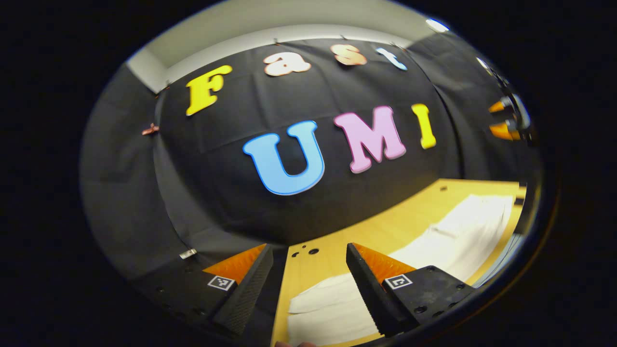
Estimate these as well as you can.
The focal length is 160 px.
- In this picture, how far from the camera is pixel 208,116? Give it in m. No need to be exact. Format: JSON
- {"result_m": 0.58}
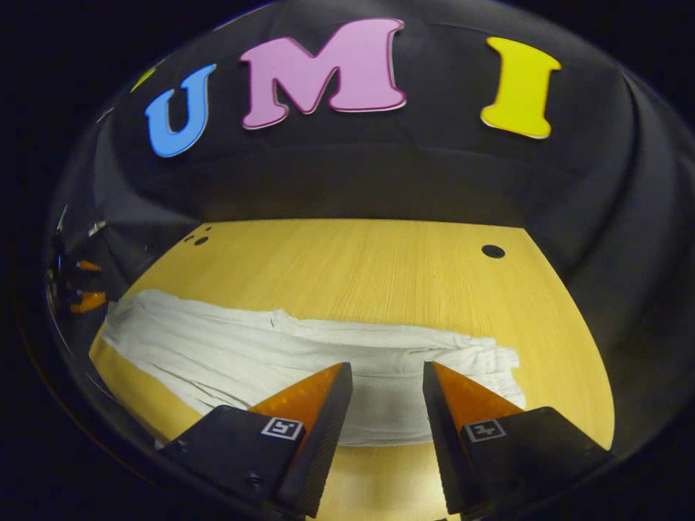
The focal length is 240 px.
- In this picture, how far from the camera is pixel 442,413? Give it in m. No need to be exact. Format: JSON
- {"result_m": 0.07}
